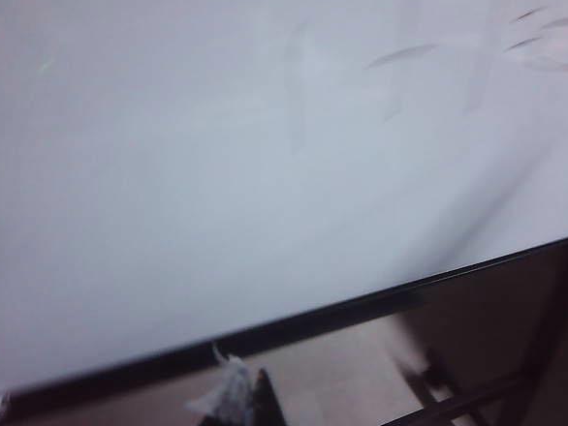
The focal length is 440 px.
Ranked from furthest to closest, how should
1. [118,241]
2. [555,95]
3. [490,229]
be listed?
[490,229]
[555,95]
[118,241]

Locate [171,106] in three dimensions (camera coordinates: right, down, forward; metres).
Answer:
(-0.090, -0.085, 0.354)

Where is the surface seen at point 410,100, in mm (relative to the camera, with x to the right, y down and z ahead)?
(121, -108, 420)

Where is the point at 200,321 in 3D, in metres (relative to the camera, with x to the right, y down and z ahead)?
(-0.090, 0.118, 0.479)

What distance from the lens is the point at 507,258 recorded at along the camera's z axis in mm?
598

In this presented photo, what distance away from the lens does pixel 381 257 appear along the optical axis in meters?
0.52

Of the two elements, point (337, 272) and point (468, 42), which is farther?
point (337, 272)

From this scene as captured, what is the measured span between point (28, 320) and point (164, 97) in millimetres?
244

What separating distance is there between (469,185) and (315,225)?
0.629ft

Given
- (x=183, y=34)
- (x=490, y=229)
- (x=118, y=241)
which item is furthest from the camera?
(x=490, y=229)

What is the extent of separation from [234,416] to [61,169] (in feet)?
1.07

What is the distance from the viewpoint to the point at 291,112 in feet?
1.27

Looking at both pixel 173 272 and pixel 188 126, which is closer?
pixel 188 126

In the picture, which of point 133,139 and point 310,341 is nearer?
point 133,139

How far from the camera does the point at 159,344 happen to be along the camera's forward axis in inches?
18.75

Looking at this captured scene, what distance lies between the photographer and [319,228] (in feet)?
1.52

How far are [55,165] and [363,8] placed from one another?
0.28 metres

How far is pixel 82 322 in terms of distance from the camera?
1.413 ft

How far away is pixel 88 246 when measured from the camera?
39.2 centimetres

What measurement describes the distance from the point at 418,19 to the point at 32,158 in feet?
1.10

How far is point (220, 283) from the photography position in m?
0.46

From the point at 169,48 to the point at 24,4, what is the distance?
94 millimetres

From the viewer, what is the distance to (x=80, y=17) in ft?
0.99
